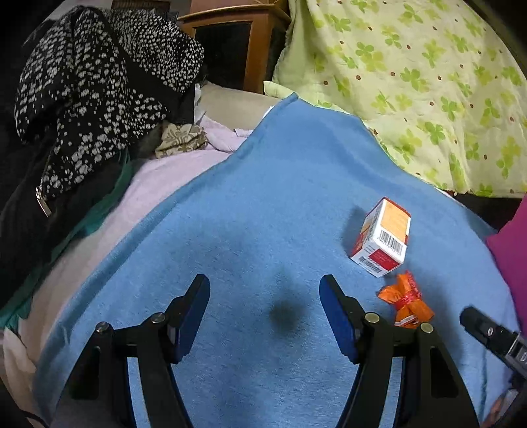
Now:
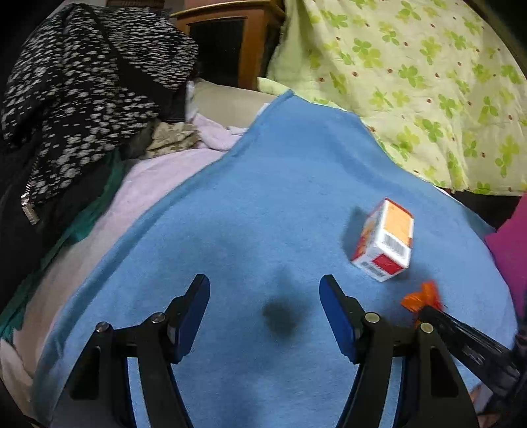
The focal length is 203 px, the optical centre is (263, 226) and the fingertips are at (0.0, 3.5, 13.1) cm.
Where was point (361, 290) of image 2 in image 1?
[359, 286]
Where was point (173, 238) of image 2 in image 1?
[178, 235]
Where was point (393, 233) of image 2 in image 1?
[390, 230]
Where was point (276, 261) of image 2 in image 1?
[276, 258]
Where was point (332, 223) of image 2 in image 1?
[332, 221]
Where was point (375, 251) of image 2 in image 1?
[372, 247]
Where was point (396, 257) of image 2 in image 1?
[392, 253]
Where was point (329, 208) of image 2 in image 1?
[330, 207]
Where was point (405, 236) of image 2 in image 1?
[402, 233]
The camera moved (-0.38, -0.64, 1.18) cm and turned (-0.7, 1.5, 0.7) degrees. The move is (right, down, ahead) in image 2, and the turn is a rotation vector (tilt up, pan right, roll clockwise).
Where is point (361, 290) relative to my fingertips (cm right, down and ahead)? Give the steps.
In image 1: (359, 286)
Lens distortion: too large to triangulate
Depth by eye ≈ 18.4 cm
Right of the camera ≈ 10.1 cm
Down from the camera ≈ 6.6 cm
Offset = (right, down, depth) - fingertips = (10.1, 6.6, 18.4) - (0.0, 3.5, 13.1) = (10.1, 3.1, 5.3) cm
Between the fingers? no
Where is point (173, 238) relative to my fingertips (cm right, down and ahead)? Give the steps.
In image 1: (178, 235)
Lens distortion: small
Without the rotation = (178, 235) rotated by (0.7, -1.5, -0.7) degrees = (172, 234)
Parallax in y = 234 - 238 = -4 px, too small to triangulate
Depth by eye ≈ 20.0 cm
Right of the camera ≈ -9.6 cm
Down from the camera ≈ 1.3 cm
Offset = (right, down, depth) - fingertips = (-9.6, 1.3, 20.0) - (0.0, 3.5, 13.1) = (-9.6, -2.2, 6.9) cm
Between the fingers? no
